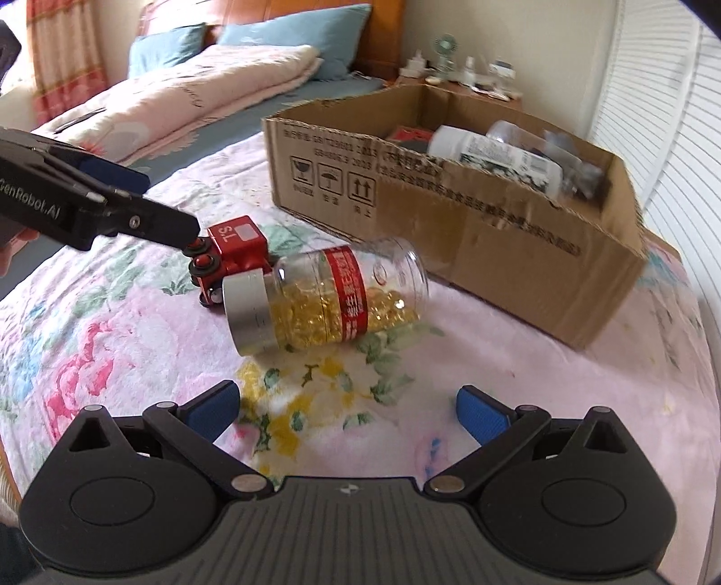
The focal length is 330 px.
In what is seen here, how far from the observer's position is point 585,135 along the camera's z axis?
3.299 ft

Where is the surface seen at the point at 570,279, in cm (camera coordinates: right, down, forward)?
(11.1, -1.4, 14.2)

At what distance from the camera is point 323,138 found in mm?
183

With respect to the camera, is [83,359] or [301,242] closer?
[83,359]

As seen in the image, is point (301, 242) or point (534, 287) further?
point (301, 242)

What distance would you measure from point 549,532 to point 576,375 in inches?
5.99

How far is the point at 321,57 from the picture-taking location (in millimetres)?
925

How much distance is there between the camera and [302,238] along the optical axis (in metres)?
0.226

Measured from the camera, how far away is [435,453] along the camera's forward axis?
133 mm

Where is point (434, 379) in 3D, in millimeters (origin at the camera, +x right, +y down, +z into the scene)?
(42, 35, 158)

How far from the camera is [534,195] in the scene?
0.429 ft

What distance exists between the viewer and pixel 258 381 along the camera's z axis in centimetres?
15.5

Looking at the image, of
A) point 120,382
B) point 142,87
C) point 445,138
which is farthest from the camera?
point 142,87

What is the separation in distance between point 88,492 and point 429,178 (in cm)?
18.1

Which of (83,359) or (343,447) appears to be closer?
(343,447)

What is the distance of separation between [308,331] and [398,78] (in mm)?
1212

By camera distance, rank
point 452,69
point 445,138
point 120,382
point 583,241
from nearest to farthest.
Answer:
point 583,241
point 120,382
point 445,138
point 452,69

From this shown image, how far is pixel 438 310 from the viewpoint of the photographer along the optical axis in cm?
18.7

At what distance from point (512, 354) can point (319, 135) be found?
169 millimetres

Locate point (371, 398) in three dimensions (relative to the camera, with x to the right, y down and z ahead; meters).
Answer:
(0.010, 0.042, 0.152)

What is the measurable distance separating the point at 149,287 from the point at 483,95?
1.196 m

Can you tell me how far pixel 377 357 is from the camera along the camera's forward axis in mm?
167

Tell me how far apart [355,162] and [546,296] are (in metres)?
0.131
